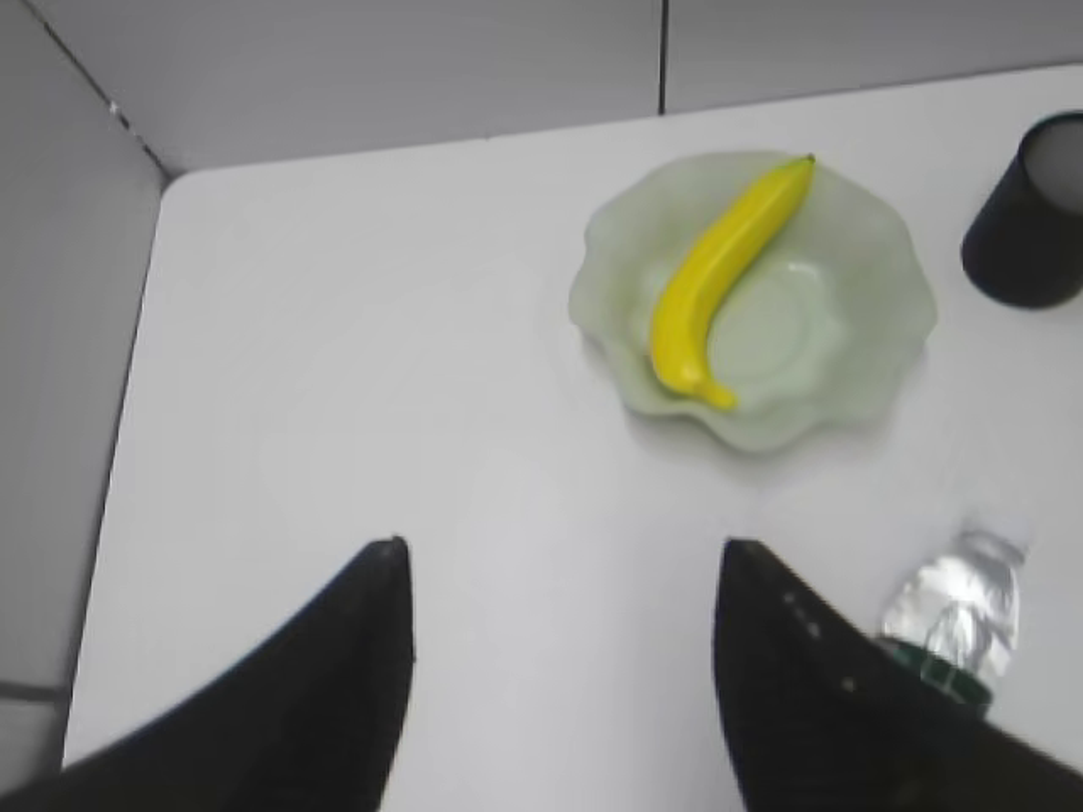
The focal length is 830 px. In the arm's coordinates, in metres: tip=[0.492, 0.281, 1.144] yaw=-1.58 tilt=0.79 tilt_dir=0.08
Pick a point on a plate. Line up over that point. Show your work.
Plate: pixel (880, 362)
Spot straight below the gripper: (605, 709)
Error right in the image ≈ 0.167 m
Error up in the image ≈ 0.192 m
Image right, in the arm's axes = (cos(yaw), sin(yaw)) = (cos(-1.58), sin(-1.58)) = (-0.009, -1.000)
Image up, in the arm's axes = (-sin(yaw), cos(yaw)) = (1.000, -0.009)
Move = error right * image right + error up * image up = 0.167 * (-0.009, -1.000) + 0.192 * (1.000, -0.009) = (0.190, -0.169) m
Target = tip + move = (0.492, 0.281) + (0.190, -0.169) = (0.682, 0.112) m
Length of the move = sqrt(0.190^2 + (-0.169)^2) = 0.254 m
Already lined up (within 0.02 m)? 0.254 >= 0.02, so no
